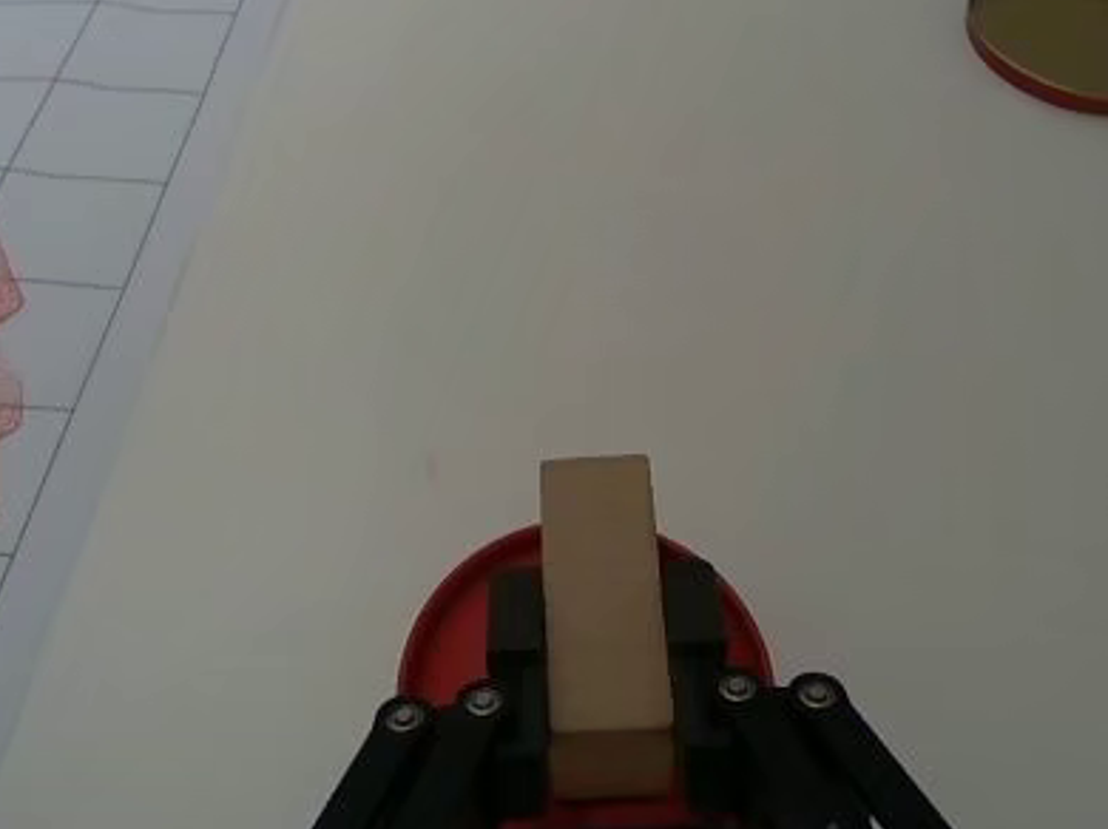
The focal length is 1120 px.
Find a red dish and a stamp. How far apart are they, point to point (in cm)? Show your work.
Red dish: pixel (441, 614), depth ~ 19.6 cm
Stamp: pixel (598, 526), depth ~ 16.8 cm
Offset across the image ~ 3.4 cm
Depth offset = 19.6 - 16.8 = 2.8 cm
Distance = sqrt(offset across the image**2 + depth offset**2) = sqrt(3.4**2 + 2.8**2) = 4.4 cm
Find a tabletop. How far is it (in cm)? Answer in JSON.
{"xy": [805, 285], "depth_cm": 25.6}
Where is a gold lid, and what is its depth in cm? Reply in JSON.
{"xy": [1089, 29], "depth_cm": 30.6}
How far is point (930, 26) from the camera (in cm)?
30.9
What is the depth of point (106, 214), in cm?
26.3
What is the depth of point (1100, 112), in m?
0.29
